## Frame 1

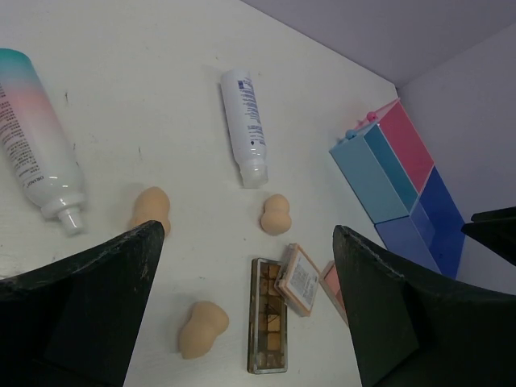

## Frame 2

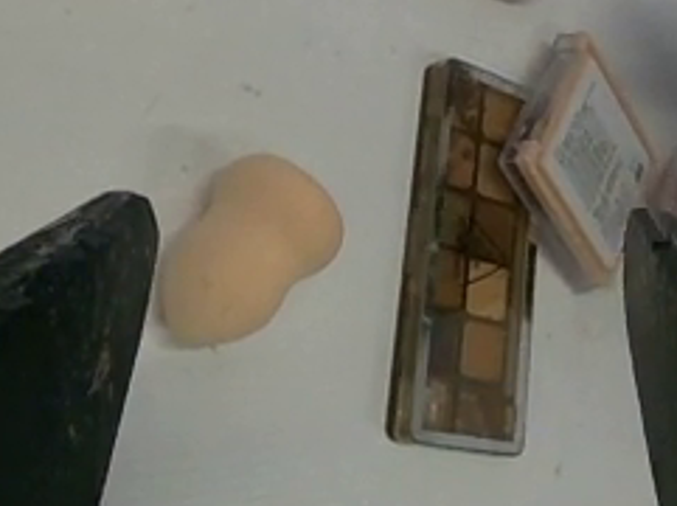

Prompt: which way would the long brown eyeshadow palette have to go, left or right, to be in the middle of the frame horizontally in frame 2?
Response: left

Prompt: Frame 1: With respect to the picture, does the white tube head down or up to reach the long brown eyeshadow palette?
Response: down

